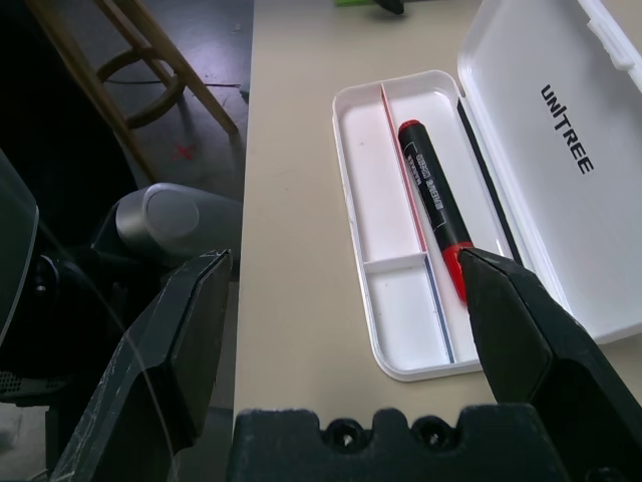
Question: Is the spot at (x=225, y=217) in excess of 72 centimetres from the lens?
Answer: No

Question: how far is the spot at (x=274, y=237) from the spot at (x=156, y=80) in real life
Answer: It comes to 147 centimetres.

Question: Estimate depth: the spot at (x=629, y=186).
Answer: The spot at (x=629, y=186) sits about 16 centimetres away.

